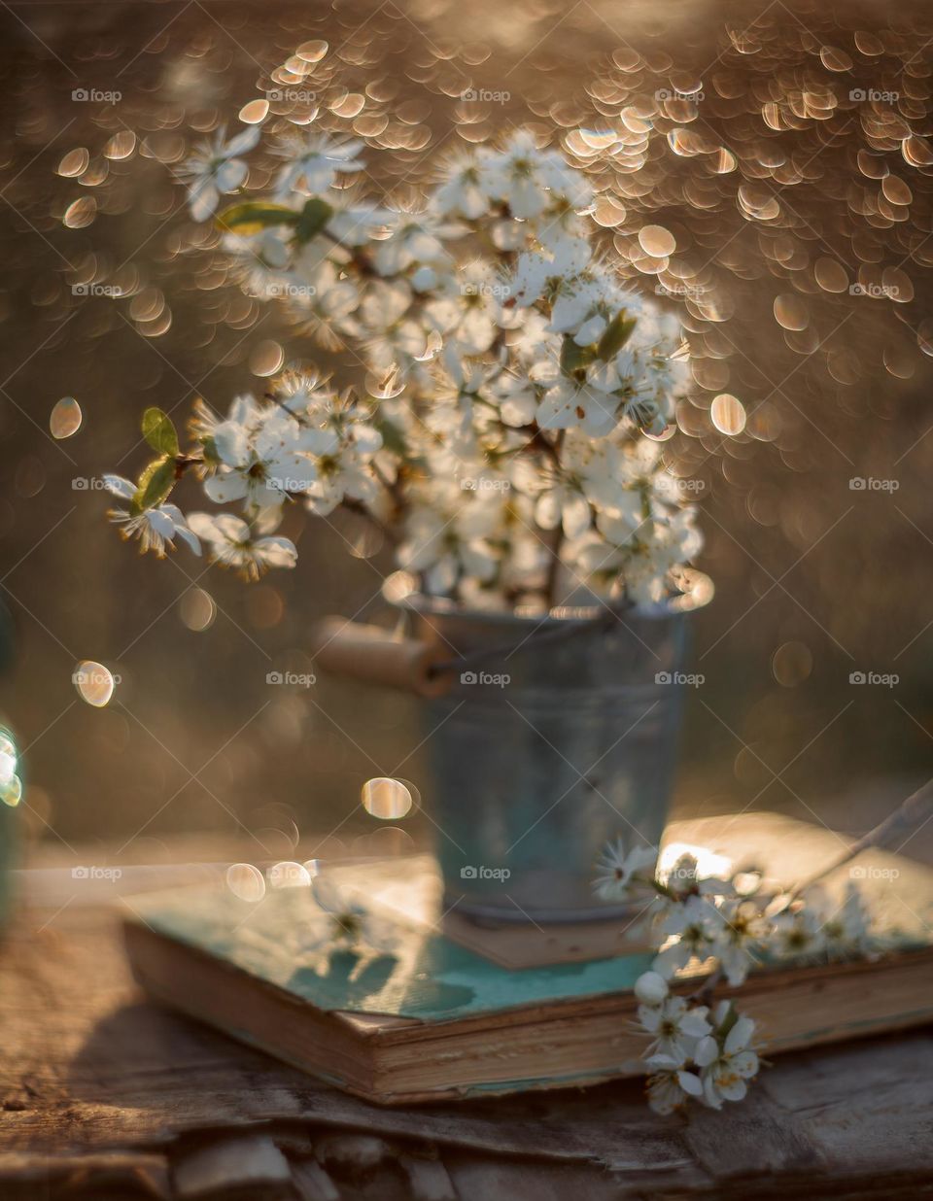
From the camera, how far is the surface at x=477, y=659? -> 0.577 m
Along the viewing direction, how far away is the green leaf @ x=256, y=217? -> 0.543 m
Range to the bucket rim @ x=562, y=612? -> 0.578 m
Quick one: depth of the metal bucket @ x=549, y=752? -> 0.582 m
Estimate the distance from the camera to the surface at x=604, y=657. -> 0.578 m
